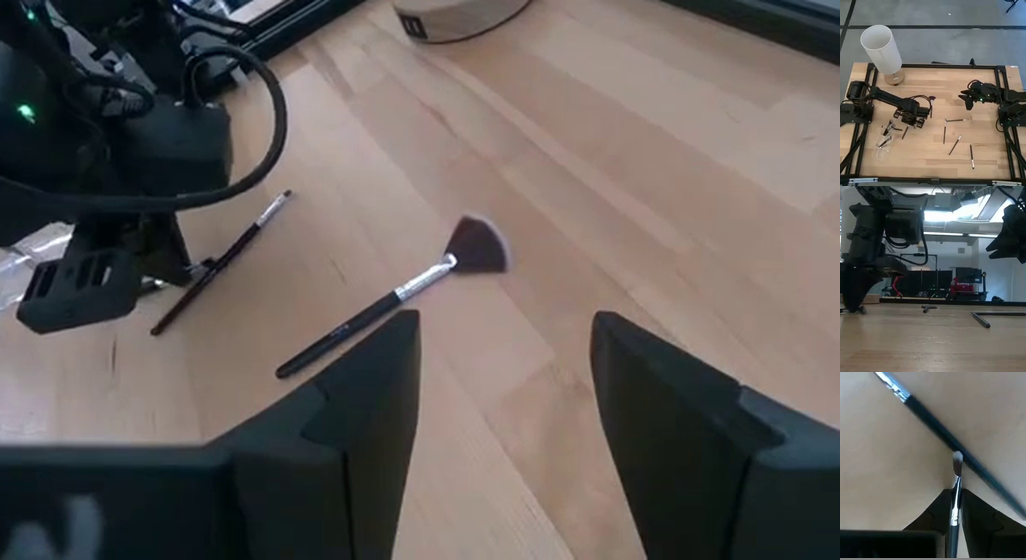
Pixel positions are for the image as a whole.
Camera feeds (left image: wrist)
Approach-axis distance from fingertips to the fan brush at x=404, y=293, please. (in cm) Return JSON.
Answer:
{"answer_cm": 20.1}
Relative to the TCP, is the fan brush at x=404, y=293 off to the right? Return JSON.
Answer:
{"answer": false}
